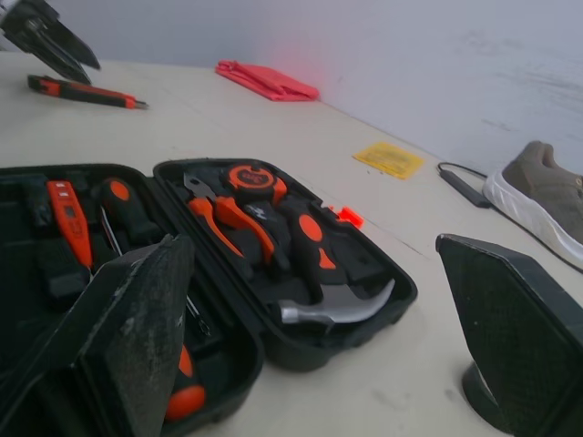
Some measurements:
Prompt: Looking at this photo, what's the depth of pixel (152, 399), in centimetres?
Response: Maybe 6.7 cm.

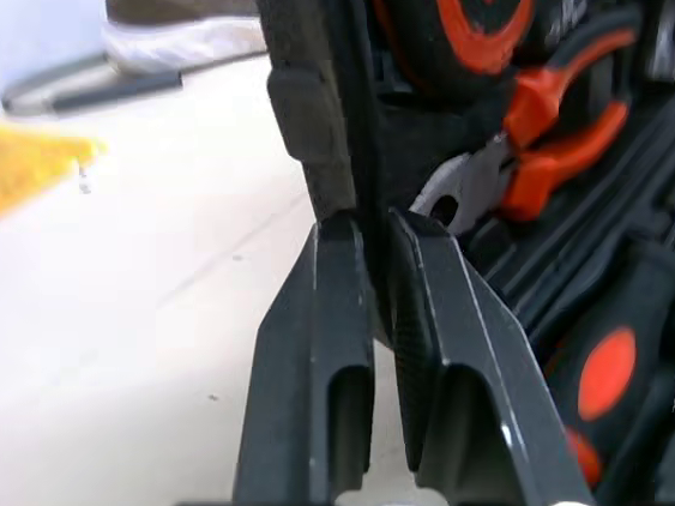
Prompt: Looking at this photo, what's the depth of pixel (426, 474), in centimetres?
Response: Maybe 7.0 cm.

